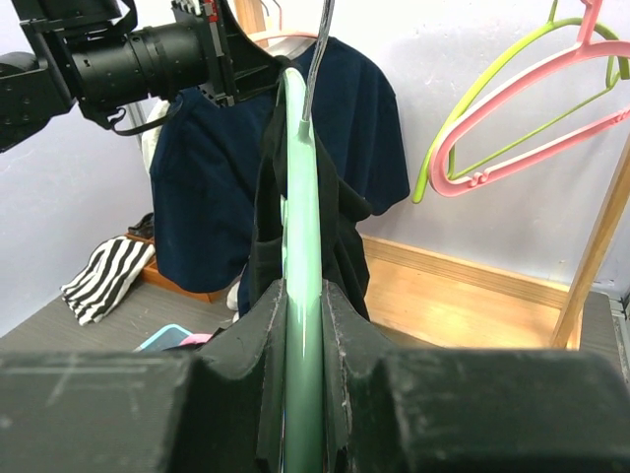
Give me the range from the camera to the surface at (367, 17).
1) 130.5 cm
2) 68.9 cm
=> 2
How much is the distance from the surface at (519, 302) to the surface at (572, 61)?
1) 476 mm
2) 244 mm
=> 1
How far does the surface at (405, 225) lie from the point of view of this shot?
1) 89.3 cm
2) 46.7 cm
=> 1
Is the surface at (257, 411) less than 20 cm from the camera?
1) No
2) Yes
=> 2
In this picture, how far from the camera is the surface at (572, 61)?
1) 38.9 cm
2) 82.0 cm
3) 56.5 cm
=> 1
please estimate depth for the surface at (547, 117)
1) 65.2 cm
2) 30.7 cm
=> 1
